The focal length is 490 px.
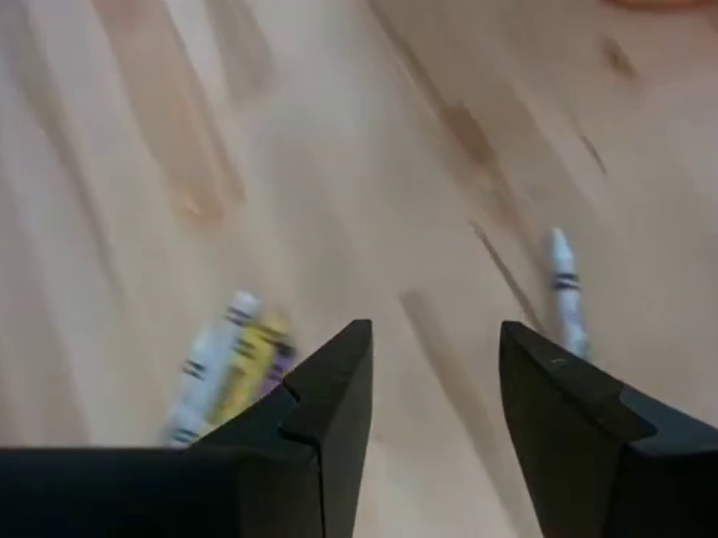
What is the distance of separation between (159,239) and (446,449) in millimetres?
177

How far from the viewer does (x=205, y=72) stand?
0.868 feet

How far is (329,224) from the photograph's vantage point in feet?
0.741

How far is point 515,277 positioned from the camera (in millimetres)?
192

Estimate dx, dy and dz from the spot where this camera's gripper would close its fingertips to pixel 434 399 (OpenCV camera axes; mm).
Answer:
(12, 36, 90)

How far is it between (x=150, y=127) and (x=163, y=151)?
0.059 feet

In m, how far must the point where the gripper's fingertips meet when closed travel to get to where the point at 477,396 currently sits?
0.094

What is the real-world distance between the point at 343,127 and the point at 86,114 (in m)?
0.164

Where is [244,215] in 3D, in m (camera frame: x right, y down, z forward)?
(-0.055, -0.026, 0.243)

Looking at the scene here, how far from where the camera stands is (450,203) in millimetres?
206

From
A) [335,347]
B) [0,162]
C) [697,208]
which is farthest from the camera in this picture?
[0,162]

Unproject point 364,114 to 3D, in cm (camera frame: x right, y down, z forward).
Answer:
(0.3, -7.2, 22.7)

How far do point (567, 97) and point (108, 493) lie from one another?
0.685 ft

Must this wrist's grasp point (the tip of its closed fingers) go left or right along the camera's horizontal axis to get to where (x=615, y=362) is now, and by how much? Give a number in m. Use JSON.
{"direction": "right", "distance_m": 0.077}

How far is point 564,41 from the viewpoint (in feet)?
0.646

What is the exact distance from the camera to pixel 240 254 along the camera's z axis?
0.241m

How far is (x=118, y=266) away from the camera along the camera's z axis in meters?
0.267

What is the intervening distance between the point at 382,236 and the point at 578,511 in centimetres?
15.7

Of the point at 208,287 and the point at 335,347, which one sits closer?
the point at 335,347

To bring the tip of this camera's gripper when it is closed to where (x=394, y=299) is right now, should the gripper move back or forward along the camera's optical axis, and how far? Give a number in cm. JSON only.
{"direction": "forward", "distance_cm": 10.2}

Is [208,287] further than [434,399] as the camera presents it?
Yes

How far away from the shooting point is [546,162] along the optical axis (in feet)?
0.635

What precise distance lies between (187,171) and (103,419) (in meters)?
0.134

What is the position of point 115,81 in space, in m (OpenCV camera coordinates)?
(-0.138, -0.107, 0.287)

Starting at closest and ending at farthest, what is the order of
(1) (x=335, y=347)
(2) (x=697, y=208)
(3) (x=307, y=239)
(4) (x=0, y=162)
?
(1) (x=335, y=347)
(2) (x=697, y=208)
(3) (x=307, y=239)
(4) (x=0, y=162)

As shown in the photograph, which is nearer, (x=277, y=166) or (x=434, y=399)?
(x=434, y=399)

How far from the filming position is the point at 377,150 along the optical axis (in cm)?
22.2
